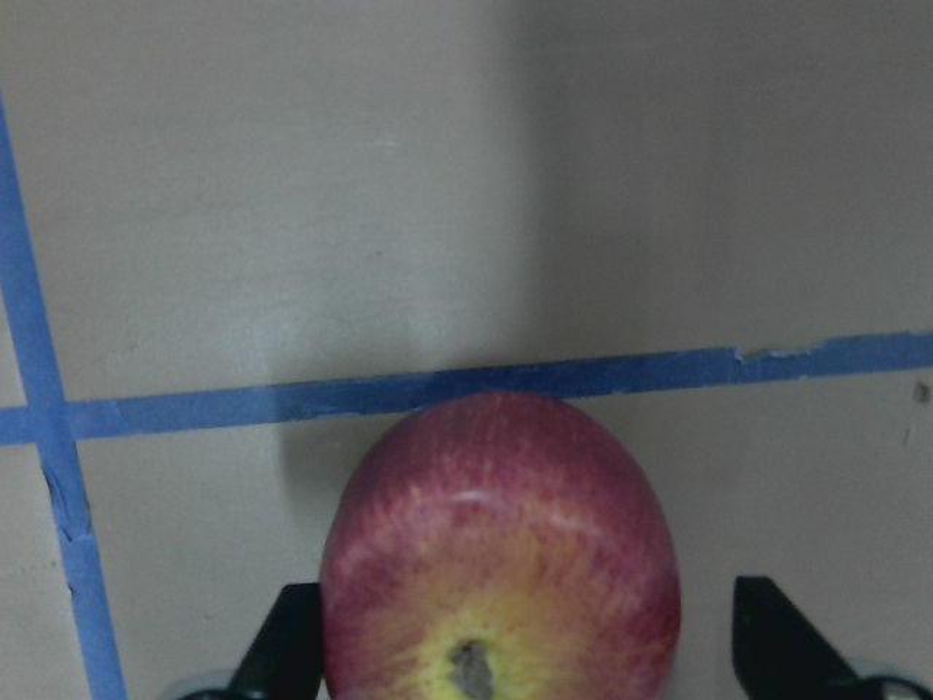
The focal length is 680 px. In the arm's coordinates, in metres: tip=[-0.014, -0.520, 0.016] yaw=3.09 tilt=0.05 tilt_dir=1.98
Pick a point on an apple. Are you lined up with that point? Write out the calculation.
Apple: pixel (500, 568)
Spot straight below the gripper: (516, 561)
Offset right in the picture: about -0.006 m
Offset up in the picture: about 0.027 m
Picture right, in the arm's axes = (cos(yaw), sin(yaw)) = (cos(3.09), sin(3.09)) = (-0.999, 0.052)
Picture up, in the arm's axes = (-sin(yaw), cos(yaw)) = (-0.052, -0.999)
Move = offset right * picture right + offset up * picture up = -0.006 * (-0.999, 0.052) + 0.027 * (-0.052, -0.999) = (0.005, -0.027) m
Goal = tip + move = (-0.014, -0.520) + (0.005, -0.027) = (-0.009, -0.547) m
Length of the move = sqrt(0.005^2 + (-0.027)^2) = 0.027 m
Lined up (within 0.02 m)? 0.027 >= 0.02, so no
